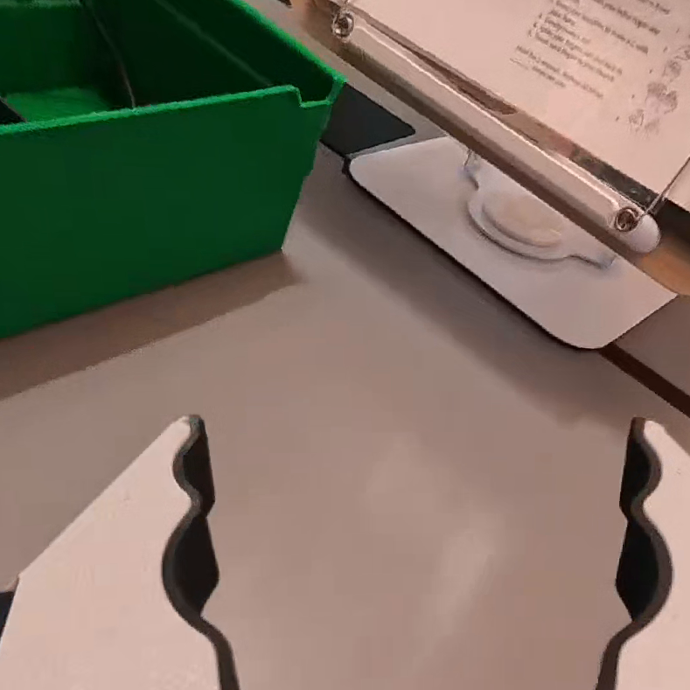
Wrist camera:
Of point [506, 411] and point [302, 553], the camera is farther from point [506, 411].
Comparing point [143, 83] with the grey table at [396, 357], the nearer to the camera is the grey table at [396, 357].
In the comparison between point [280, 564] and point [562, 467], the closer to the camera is point [280, 564].
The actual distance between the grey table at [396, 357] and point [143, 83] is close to 9.5 inches.
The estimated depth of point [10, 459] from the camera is 11.4 inches.
